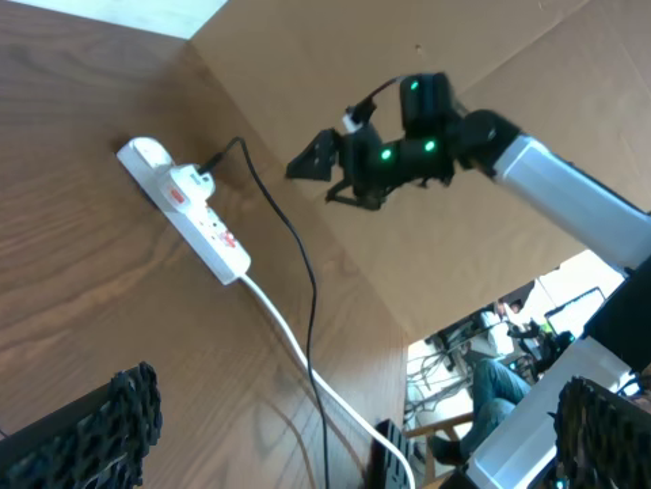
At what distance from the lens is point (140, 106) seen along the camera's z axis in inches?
25.47

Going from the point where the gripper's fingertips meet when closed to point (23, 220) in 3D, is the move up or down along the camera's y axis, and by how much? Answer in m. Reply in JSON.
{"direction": "up", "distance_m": 0.054}

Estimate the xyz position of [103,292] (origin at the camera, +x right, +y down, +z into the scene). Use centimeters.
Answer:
(-20.2, 4.4, 41.9)

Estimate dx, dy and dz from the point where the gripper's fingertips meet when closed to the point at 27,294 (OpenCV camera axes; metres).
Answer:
(-0.239, 0.005, 0.266)

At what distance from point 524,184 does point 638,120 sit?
0.491m

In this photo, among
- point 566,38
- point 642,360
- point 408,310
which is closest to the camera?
point 642,360

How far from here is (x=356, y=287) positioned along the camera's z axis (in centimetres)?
93.7

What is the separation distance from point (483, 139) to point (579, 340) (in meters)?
0.237

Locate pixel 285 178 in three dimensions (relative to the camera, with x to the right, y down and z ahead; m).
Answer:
(-0.082, -0.139, 0.944)

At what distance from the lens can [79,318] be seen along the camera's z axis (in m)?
0.385

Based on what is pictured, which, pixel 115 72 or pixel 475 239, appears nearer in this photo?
pixel 115 72

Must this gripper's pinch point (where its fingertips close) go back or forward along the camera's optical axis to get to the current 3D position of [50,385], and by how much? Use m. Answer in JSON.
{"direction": "forward", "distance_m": 0.242}

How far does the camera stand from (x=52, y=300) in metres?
0.375

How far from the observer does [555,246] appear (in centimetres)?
87.6

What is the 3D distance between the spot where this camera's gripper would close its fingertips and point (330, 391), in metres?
0.554

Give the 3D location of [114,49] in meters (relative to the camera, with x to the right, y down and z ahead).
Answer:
(-0.312, -0.289, 0.677)

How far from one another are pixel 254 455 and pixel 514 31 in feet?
2.625

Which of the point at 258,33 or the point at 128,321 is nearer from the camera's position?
the point at 128,321

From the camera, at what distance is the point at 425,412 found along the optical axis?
2.652 meters

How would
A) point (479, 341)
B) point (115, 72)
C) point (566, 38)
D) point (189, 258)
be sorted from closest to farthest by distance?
point (189, 258) < point (115, 72) < point (566, 38) < point (479, 341)

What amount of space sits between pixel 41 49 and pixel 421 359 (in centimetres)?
268.1

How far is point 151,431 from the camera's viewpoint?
0.103 metres

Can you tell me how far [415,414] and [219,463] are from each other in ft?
8.100

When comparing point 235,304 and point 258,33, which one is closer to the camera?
point 235,304

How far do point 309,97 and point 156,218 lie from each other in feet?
1.593

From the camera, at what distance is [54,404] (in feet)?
1.085

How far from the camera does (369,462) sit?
2.030 feet
